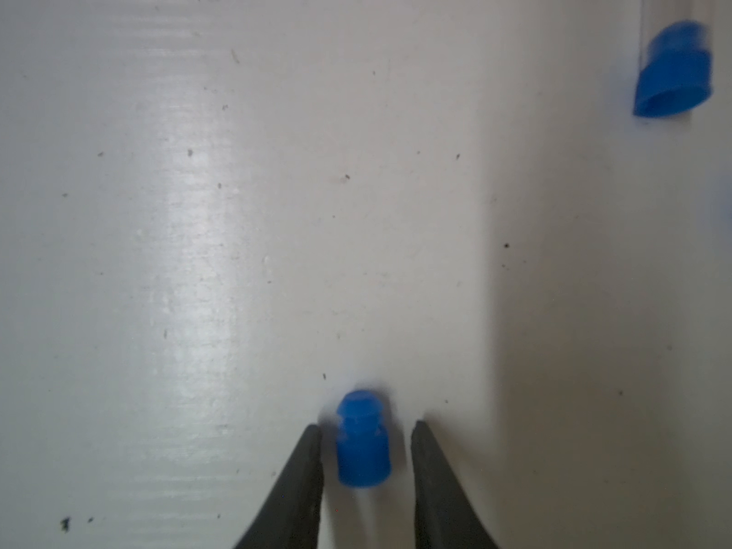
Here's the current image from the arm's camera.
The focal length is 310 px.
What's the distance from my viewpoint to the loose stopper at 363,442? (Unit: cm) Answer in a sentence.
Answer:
It's roughly 8.9cm from the lens.
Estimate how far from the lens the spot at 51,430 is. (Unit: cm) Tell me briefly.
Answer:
Estimated at 9.3cm.
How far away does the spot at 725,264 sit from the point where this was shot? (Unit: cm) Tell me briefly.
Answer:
Around 10.3cm.
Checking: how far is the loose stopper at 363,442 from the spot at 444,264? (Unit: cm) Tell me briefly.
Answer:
Straight line: 5.5cm.
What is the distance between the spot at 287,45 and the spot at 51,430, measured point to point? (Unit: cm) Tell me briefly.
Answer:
Estimated: 13.1cm.
